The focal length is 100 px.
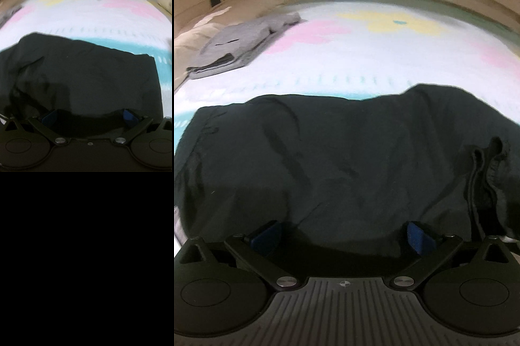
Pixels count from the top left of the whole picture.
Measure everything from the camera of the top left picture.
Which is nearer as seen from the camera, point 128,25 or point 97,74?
point 97,74

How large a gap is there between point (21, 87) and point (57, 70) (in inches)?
3.06

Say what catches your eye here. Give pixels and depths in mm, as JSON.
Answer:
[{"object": "pants", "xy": [89, 79], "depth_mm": 158}]

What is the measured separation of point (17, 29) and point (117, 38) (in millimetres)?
344

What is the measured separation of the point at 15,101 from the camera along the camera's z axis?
154 mm

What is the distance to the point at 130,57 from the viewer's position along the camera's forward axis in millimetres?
167

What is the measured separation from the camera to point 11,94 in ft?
0.522

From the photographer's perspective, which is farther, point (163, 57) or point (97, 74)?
point (163, 57)

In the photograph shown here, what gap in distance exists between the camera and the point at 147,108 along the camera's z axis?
0.440ft

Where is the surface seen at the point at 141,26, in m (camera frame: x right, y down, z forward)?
(0.166, -0.182, 0.243)

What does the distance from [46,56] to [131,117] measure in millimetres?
164

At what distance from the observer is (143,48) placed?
20.2cm

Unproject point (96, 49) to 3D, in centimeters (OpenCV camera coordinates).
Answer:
(1.8, -6.2, 16.9)

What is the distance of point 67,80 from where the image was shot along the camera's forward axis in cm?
16.0

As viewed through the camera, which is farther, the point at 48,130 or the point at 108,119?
the point at 108,119

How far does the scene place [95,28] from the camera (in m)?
0.234

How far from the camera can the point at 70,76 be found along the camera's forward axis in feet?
0.529

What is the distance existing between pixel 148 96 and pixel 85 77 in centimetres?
10.5
